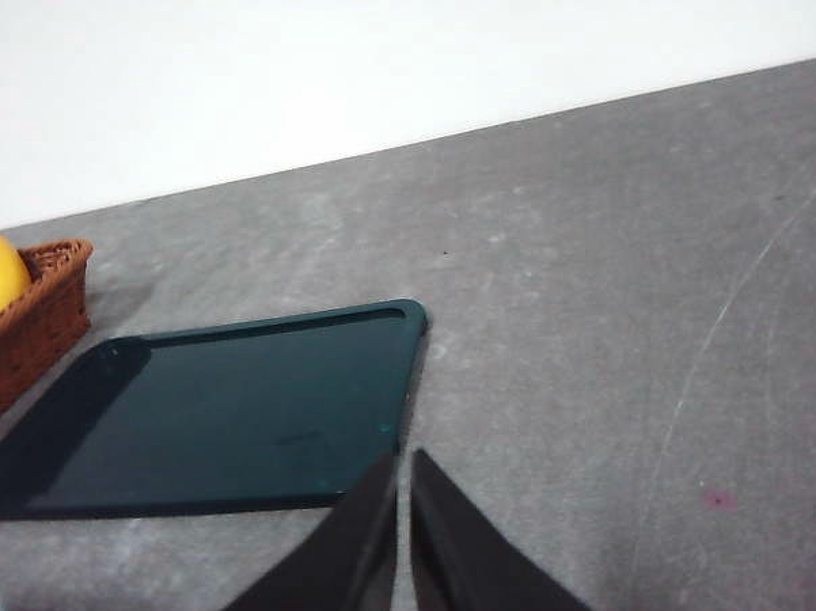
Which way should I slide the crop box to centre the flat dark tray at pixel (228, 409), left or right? left
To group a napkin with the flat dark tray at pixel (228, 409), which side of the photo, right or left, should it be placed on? left
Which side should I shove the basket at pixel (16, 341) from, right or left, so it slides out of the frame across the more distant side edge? left
